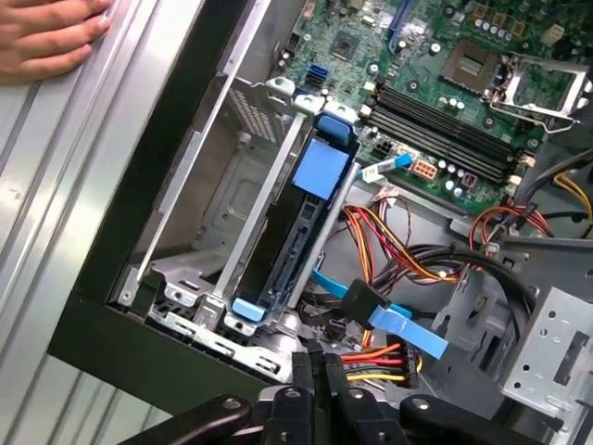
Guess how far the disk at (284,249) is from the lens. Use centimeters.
approximately 20 centimeters
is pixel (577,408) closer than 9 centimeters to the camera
no
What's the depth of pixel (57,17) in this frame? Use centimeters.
approximately 32 centimeters
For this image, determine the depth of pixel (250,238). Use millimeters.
approximately 199 millimeters
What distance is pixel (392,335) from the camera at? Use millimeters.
approximately 175 millimeters
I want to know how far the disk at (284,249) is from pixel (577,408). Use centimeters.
approximately 17 centimeters
